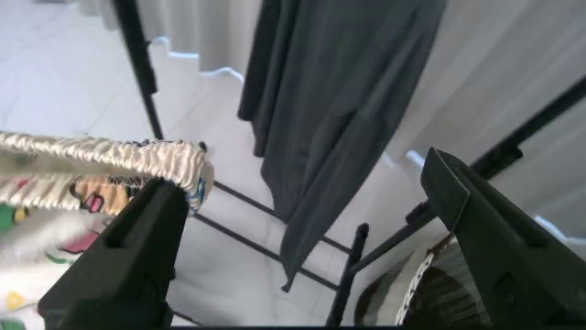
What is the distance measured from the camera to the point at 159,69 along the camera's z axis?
1389 mm

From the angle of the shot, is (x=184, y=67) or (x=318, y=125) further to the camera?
(x=184, y=67)

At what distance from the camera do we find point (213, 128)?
1272 mm

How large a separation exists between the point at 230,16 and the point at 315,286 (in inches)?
44.40

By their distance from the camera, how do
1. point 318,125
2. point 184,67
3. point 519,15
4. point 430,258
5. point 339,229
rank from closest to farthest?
point 318,125 → point 430,258 → point 519,15 → point 339,229 → point 184,67

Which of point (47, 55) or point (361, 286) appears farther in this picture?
point (47, 55)

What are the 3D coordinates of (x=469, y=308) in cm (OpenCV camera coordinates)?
(55.8, 44.9, 91.3)

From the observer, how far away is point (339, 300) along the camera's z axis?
97.7 centimetres

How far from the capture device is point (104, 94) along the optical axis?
1.248 meters

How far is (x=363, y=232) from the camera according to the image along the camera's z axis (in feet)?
3.758

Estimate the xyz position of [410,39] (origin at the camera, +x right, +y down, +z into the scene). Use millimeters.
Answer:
(102, -107, 250)

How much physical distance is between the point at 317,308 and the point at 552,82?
105.2 cm

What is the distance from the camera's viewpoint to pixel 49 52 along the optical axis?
4.279ft

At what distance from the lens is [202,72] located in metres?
1.433

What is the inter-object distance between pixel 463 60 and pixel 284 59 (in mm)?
738

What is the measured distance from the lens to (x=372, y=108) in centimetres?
29.5

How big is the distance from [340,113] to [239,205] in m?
0.831

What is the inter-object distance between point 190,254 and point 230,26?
0.960m

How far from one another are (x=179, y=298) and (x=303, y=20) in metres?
0.854

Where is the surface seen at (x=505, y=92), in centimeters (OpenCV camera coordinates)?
(74.9, -25.7, 101.6)

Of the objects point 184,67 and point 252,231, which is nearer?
point 252,231

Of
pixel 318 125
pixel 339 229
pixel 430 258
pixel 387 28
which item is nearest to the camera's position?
pixel 387 28

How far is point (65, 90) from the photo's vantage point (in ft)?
4.000
